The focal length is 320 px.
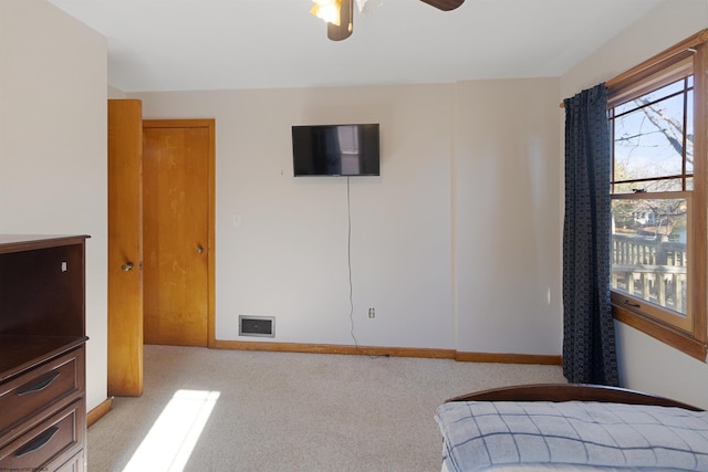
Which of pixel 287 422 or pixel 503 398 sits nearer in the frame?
pixel 503 398

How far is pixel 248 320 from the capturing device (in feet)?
9.99

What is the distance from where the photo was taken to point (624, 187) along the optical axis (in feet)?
6.83

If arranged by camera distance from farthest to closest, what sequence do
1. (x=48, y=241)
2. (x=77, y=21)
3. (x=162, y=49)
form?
(x=162, y=49) → (x=77, y=21) → (x=48, y=241)

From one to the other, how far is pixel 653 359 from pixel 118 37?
12.5 feet

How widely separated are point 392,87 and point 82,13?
7.11 ft

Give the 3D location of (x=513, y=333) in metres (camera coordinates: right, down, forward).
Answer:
(1.41, 0.86, 2.80)

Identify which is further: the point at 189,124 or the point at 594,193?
the point at 189,124

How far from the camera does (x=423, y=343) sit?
2.93 m

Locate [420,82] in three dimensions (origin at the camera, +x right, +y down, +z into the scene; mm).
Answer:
(592, -1360, 2809)

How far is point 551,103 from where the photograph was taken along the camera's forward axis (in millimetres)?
2713

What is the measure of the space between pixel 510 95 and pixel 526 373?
7.72ft

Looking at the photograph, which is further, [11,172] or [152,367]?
[152,367]

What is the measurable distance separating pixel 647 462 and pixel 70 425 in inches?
75.6

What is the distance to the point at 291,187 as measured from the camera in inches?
117

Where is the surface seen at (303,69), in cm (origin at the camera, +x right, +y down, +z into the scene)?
(-41, -135, 257)

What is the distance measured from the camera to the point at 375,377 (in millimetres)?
2559

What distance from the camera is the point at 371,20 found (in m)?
1.88

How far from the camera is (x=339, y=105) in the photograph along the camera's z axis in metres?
2.91

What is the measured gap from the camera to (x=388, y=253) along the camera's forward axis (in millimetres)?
2934

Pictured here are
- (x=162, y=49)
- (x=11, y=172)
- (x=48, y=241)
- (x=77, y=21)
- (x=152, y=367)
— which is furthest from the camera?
(x=152, y=367)

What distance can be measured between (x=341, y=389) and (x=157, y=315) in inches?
79.5

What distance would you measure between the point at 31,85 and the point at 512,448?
2585 millimetres
